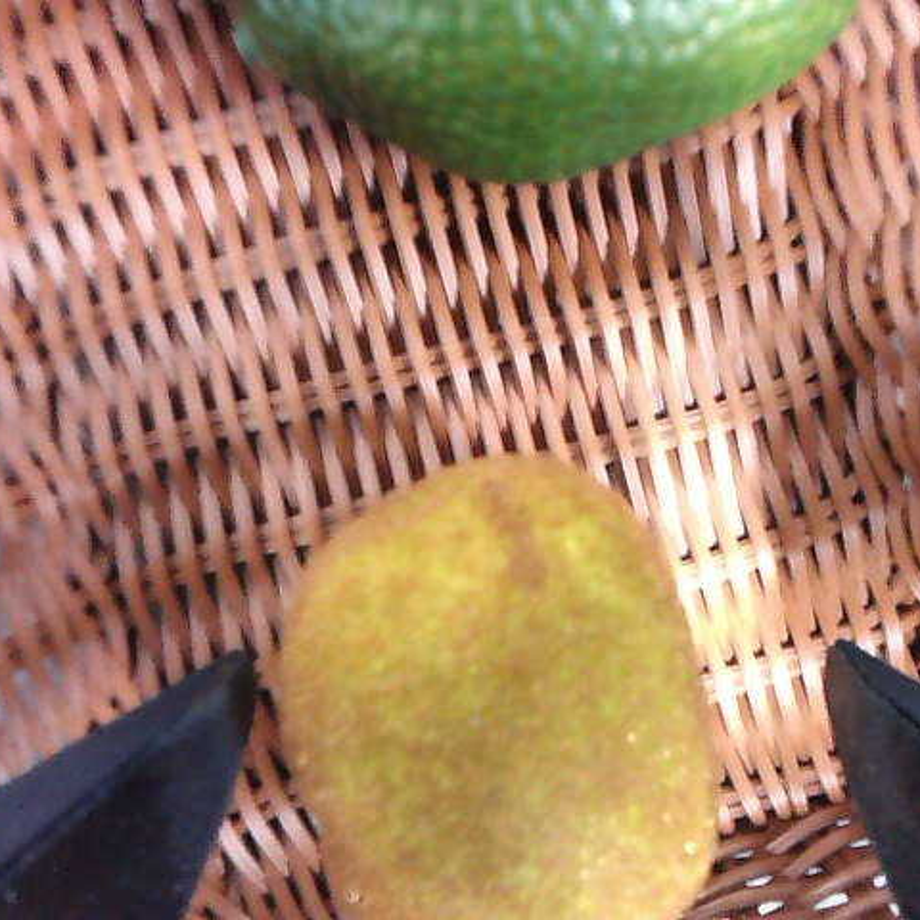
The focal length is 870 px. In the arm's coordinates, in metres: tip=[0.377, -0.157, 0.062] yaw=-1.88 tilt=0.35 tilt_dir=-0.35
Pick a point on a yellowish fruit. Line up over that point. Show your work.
Yellowish fruit: at (501, 692)
Going straight down, the gripper lands at: (550, 670)
Gap right in the image ~ -0.006 m
Gap up in the image ~ 0.003 m
Image right, in the arm's axes = (cos(yaw), sin(yaw)) = (cos(-1.88), sin(-1.88)) = (-0.304, -0.953)
Image up, in the arm's axes = (-sin(yaw), cos(yaw)) = (0.953, -0.304)
Move = gap right * image right + gap up * image up = -0.006 * (-0.304, -0.953) + 0.003 * (0.953, -0.304) = (0.005, 0.005) m
Target = tip + move = (0.377, -0.157) + (0.005, 0.005) = (0.382, -0.152) m
Distance to move = sqrt(0.005**2 + 0.005**2) = 0.007 m
Lined up already (within 0.02 m)? 0.007 < 0.02, so yes
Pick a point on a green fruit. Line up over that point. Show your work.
Green fruit: at (539, 66)
Going straight down, the gripper lands at: (550, 670)
Gap right in the image ~ -0.001 m
Gap up in the image ~ 0.076 m
Image right, in the arm's axes = (cos(yaw), sin(yaw)) = (cos(-1.88), sin(-1.88)) = (-0.304, -0.953)
Image up, in the arm's axes = (-sin(yaw), cos(yaw)) = (0.953, -0.304)
Move = gap right * image right + gap up * image up = -0.001 * (-0.304, -0.953) + 0.076 * (0.953, -0.304) = (0.073, -0.022) m
Target = tip + move = (0.377, -0.157) + (0.073, -0.022) = (0.450, -0.179) m
Distance to move = sqrt(0.073**2 + (-0.022)**2) = 0.076 m
Lined up already (within 0.02 m)? 0.076 >= 0.02, so no
